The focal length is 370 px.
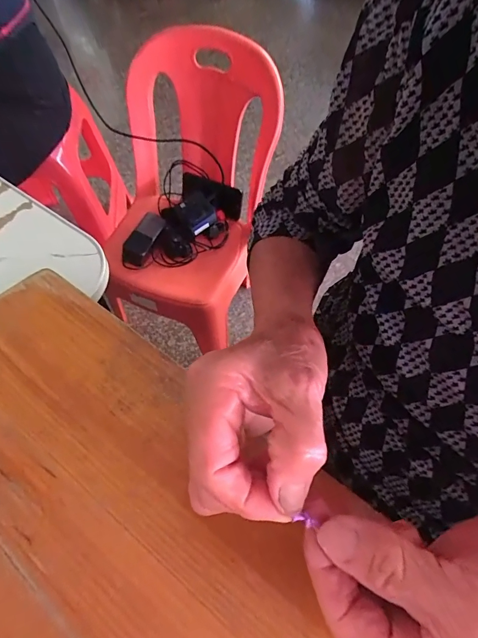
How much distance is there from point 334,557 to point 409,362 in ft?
0.459

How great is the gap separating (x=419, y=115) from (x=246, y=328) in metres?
0.951

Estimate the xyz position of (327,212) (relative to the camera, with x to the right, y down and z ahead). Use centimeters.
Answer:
(7.1, -8.5, 29.7)

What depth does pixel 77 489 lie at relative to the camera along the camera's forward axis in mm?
223

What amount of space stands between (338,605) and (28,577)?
16.4cm

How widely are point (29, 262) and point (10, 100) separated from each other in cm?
67.9

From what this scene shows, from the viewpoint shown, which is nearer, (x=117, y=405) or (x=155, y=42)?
(x=117, y=405)

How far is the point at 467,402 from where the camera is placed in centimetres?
22.7

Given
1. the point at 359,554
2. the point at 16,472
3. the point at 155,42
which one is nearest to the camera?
the point at 359,554

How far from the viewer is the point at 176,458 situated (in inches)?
9.27

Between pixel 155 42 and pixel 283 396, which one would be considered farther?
pixel 155 42

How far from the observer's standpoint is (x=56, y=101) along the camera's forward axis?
87.9 cm

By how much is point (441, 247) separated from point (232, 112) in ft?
2.432

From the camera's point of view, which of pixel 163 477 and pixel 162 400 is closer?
pixel 163 477

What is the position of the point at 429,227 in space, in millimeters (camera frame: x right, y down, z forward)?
(113, -54, 218)

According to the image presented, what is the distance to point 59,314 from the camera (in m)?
0.292

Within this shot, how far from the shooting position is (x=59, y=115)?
944 mm

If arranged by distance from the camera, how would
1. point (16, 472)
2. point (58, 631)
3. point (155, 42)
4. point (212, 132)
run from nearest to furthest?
point (58, 631), point (16, 472), point (155, 42), point (212, 132)

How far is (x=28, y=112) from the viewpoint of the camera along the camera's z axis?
34.69 inches

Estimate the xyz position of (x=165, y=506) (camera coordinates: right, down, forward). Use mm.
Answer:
(-44, 112, 221)

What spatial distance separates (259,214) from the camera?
0.343m

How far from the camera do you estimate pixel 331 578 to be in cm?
15.6

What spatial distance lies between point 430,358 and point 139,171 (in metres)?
0.844
